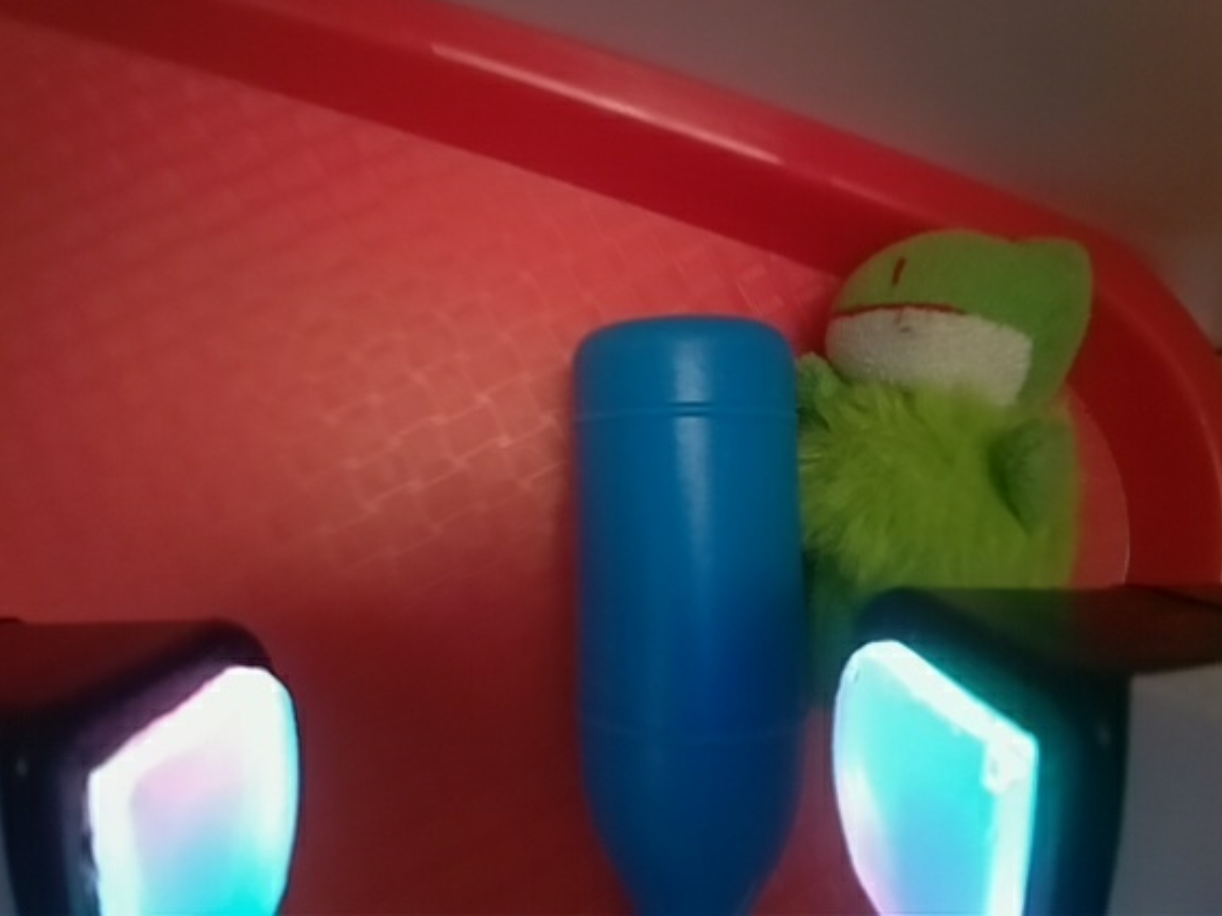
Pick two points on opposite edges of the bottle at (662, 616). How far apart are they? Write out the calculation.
Actual span ≈ 3.3 cm
Edge pixels: (580, 618), (802, 613)
Span in pixels = √((802 - 580)² + (618 - 613)²) = 222 px
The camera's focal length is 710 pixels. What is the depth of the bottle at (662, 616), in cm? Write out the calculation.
Depth = focal length · actual span / span in pixels = 710 · 3.3 / 222 = 10.6 cm
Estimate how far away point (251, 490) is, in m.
0.123
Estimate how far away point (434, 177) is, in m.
0.131
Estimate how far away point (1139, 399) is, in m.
0.124
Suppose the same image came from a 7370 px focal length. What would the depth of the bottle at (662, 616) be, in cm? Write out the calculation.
Depth = focal length · actual span / span in pixels = 7370 · 3.3 / 222 = 109.6 cm
